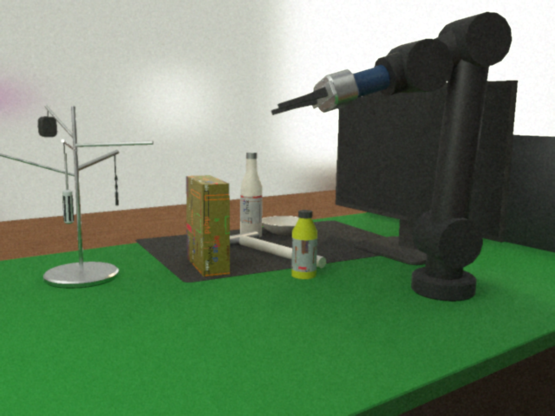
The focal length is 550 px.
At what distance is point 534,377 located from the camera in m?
1.456

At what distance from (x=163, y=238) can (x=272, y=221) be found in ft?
1.071

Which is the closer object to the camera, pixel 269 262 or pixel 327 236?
pixel 269 262

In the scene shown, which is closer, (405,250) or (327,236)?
(405,250)

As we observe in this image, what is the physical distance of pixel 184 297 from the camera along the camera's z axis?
3.323 feet

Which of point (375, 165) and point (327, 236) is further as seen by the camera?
point (327, 236)

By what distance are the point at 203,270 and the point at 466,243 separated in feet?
1.709

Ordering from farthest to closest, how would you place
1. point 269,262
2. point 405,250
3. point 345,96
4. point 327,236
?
point 327,236, point 405,250, point 269,262, point 345,96

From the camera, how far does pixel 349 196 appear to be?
1515 millimetres

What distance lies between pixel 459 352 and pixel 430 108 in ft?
2.110

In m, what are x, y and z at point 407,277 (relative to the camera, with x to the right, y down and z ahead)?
(0.274, 0.147, 1.154)

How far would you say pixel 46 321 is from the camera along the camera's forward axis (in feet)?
2.929

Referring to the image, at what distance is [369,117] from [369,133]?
4.0 cm

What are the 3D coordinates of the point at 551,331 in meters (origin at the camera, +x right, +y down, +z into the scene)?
(0.441, 0.199, 0.880)

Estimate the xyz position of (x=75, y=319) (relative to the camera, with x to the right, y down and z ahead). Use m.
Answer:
(-0.334, 0.184, 0.902)

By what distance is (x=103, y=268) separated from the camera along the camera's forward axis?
3.754ft

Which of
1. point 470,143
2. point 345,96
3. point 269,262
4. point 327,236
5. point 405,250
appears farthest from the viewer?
point 327,236

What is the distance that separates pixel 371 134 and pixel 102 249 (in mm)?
742

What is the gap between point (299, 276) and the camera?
113.7 centimetres

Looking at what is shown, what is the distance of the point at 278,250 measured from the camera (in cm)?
129.3

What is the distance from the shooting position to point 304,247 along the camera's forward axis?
1.124 metres

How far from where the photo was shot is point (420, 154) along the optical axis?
4.251ft

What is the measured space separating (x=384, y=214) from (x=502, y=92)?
43.4 cm
